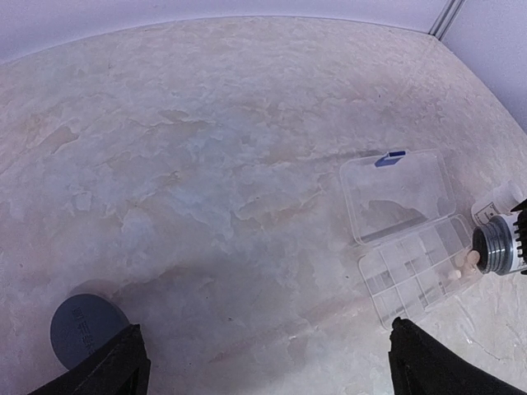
If this photo were flipped top-to-bottom, on which side would the blue latch appear, right or left?
1) left
2) right
=> 2)
Someone faces the lens and wants the blue latch. Starting from the grey bottle cap @ 86,330, which way should they reach, their right or left?
1) right
2) left
=> 2)
Should a stitched panorama frame go on the left or right edge to reveal more space on the grey bottle cap @ 86,330's side of the gripper?
1) right
2) left
=> 2)
Pulled directly away from the camera, would the grey bottle cap @ 86,330 lead the way ahead of the blue latch?
1) no
2) yes
=> 1)
